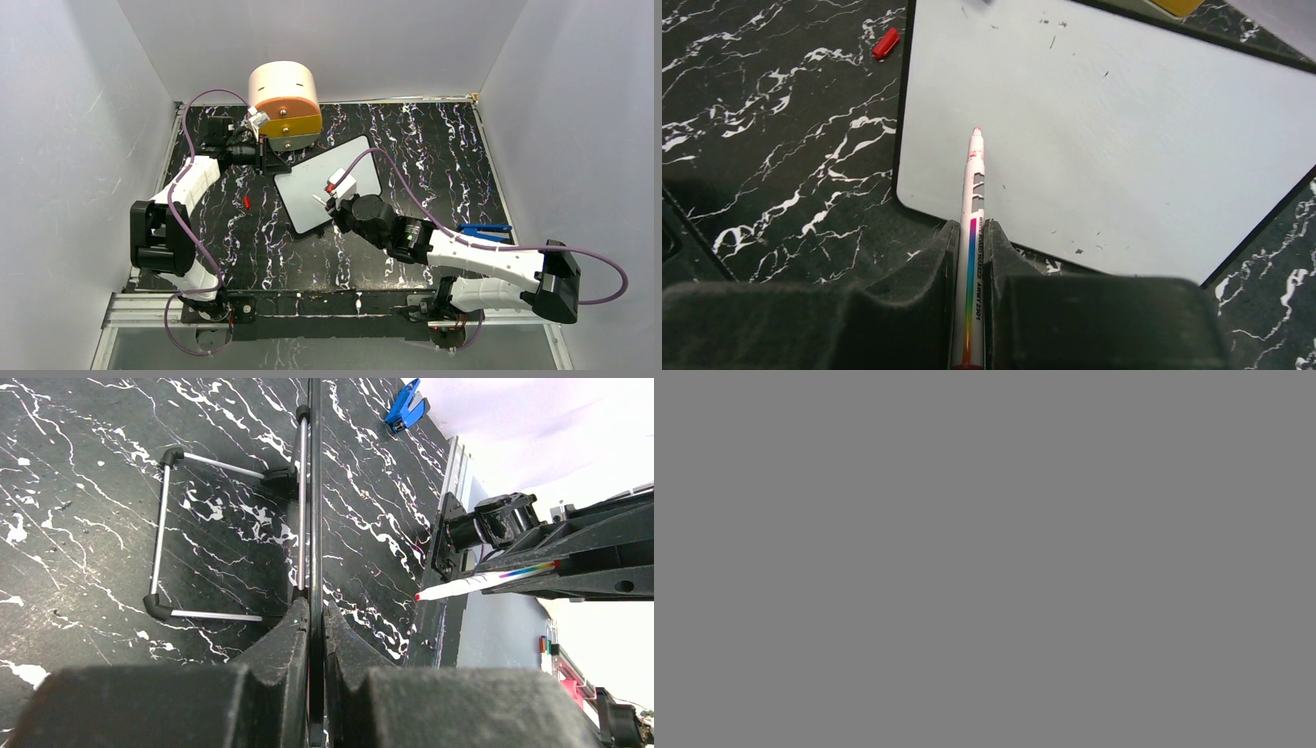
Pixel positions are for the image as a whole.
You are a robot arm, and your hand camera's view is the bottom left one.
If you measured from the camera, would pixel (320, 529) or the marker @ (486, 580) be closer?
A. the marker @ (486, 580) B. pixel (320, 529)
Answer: B.
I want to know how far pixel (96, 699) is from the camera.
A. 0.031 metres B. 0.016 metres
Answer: A.
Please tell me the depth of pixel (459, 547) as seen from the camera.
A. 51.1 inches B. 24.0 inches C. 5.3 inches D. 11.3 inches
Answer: B.
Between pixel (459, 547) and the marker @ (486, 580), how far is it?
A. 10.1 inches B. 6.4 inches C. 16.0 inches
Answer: C.
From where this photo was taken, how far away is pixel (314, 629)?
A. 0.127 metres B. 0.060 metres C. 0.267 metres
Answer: A.
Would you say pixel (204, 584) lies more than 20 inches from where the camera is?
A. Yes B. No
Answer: B.
